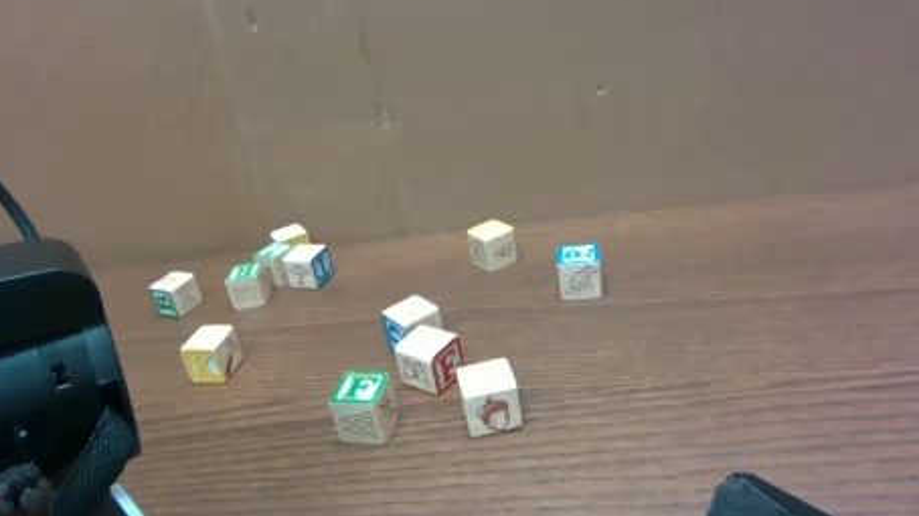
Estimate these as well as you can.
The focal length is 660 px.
For alignment with the blue-faced cube @ (x=575, y=255), the direction of travel is right.
Along the gripper's pointing direction, the blue-faced cube @ (x=575, y=255) lies ahead of the fingertips by thirty-seven centimetres.
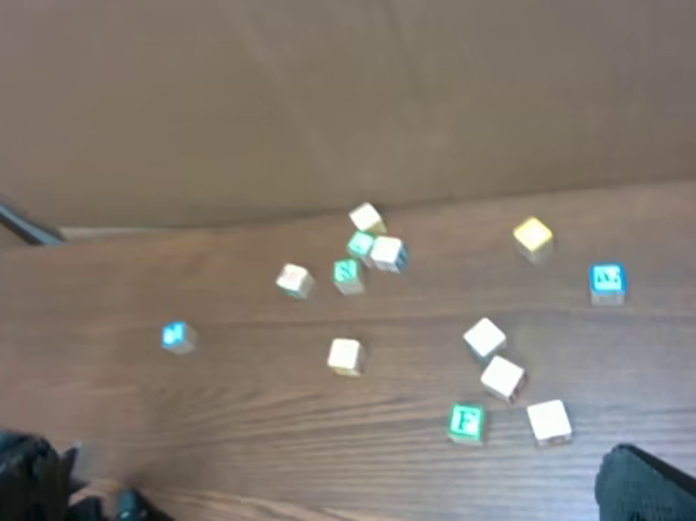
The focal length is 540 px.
For alignment with the green-faced cube @ (x=467, y=415), the direction of travel is right.
Along the gripper's pointing direction, the green-faced cube @ (x=467, y=415) lies ahead of the fingertips by thirty-three centimetres.
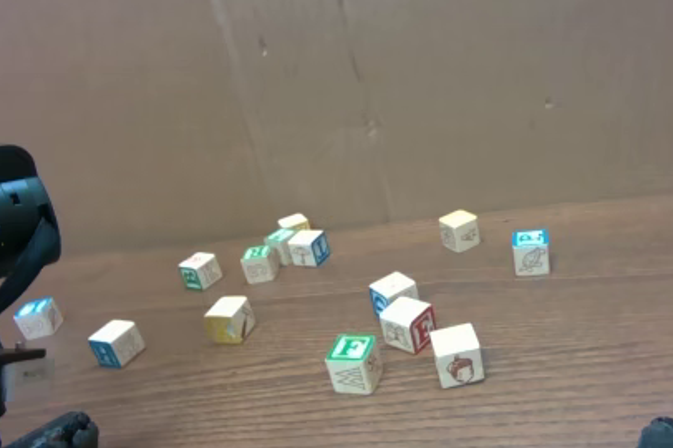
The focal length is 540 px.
For alignment with the blue-faced cube @ (x=527, y=239), the direction of travel is right.
Along the gripper's pointing direction, the blue-faced cube @ (x=527, y=239) lies ahead of the fingertips by thirty-seven centimetres.
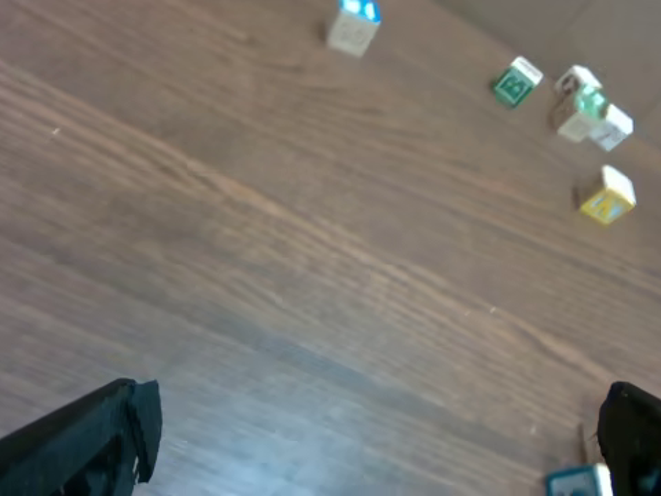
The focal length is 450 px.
For alignment with the yellow-faced cube, the direction of travel is right.
Along the gripper's pointing direction, the yellow-faced cube lies ahead of the fingertips by twenty-seven centimetres.
